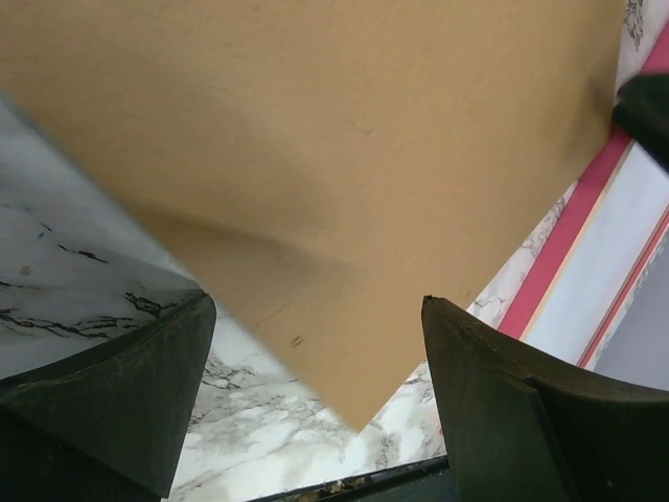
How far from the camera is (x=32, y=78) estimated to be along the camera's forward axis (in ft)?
0.316

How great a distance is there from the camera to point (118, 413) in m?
0.083

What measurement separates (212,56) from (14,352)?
104 mm

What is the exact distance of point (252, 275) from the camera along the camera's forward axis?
0.161 metres

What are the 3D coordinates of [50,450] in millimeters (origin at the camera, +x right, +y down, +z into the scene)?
(-45, 30, 63)

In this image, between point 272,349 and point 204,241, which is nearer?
point 204,241

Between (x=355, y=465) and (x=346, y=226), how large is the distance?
0.614 ft

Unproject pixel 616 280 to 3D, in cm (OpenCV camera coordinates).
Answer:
(38.4, 3.4, 55.7)

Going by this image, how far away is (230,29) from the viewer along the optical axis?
12.1 centimetres

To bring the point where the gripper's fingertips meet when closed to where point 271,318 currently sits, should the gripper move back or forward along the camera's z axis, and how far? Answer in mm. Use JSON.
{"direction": "forward", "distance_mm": 27}

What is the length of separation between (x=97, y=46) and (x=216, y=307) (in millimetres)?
91

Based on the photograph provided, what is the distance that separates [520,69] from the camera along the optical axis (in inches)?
8.68

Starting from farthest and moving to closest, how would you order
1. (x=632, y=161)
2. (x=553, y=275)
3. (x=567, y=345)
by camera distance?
(x=567, y=345)
(x=632, y=161)
(x=553, y=275)

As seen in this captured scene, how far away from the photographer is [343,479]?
28.2cm

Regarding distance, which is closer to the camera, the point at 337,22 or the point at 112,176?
the point at 112,176

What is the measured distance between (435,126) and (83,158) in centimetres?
14.8

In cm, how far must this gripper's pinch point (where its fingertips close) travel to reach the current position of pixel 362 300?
6.6

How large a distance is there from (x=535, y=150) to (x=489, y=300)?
115mm

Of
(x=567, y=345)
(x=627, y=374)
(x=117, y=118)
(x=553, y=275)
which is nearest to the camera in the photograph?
(x=117, y=118)

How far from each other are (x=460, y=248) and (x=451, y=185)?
0.049m

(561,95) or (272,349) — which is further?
(561,95)

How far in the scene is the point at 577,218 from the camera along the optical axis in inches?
12.69

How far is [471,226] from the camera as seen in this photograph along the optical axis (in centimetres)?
25.3

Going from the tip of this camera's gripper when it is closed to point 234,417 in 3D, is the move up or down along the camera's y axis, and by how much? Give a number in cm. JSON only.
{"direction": "down", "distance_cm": 5.5}

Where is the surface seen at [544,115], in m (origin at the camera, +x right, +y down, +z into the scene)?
(0.130, -0.088, 0.255)

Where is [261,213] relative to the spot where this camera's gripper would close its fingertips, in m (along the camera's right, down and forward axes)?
(-0.022, -0.034, 0.004)

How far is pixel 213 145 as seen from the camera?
0.432 ft
